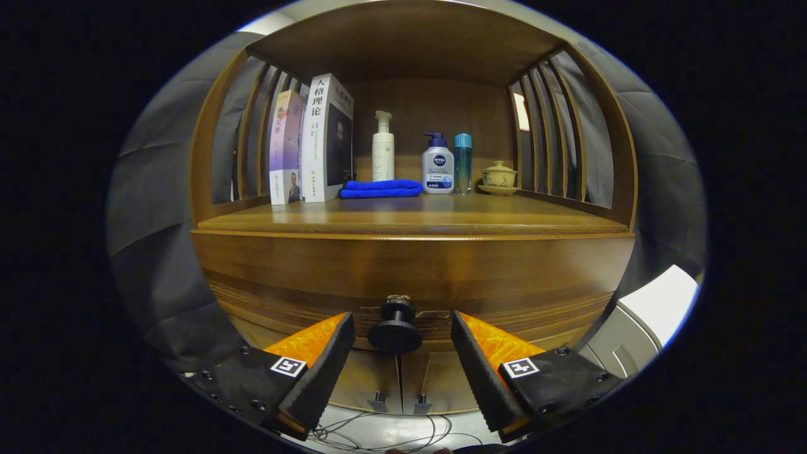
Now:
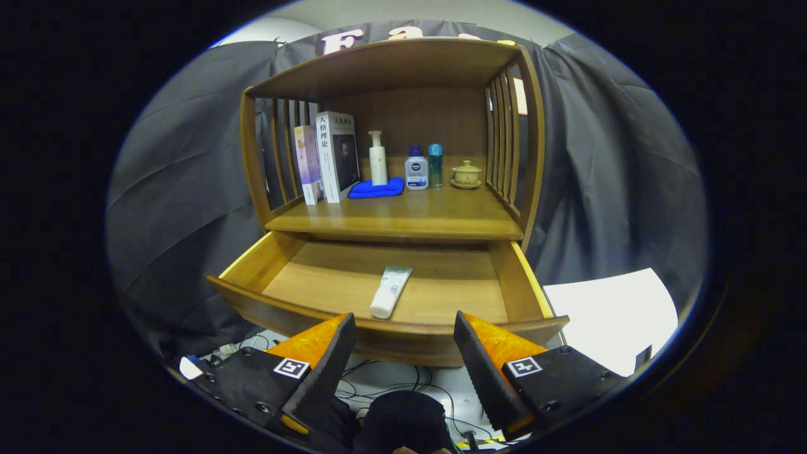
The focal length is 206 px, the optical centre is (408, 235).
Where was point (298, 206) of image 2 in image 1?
[259, 207]
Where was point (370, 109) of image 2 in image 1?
[373, 98]
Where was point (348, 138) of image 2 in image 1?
[346, 121]
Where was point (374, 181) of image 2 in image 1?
[378, 178]
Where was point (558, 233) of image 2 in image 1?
hidden
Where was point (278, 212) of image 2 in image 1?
[224, 209]
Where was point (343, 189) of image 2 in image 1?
[331, 184]
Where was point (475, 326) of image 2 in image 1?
on the gripper
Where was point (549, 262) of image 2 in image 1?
hidden
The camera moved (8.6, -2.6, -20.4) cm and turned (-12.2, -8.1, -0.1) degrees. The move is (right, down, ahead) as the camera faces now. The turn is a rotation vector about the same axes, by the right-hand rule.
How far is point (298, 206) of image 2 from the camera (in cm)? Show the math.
Match in image 1: (259, 207)
Lens distortion: too large to triangulate
Depth ≈ 49.8 cm
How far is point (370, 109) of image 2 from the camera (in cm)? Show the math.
Match in image 1: (373, 98)
Lens distortion: too large to triangulate
Depth ≈ 52.1 cm
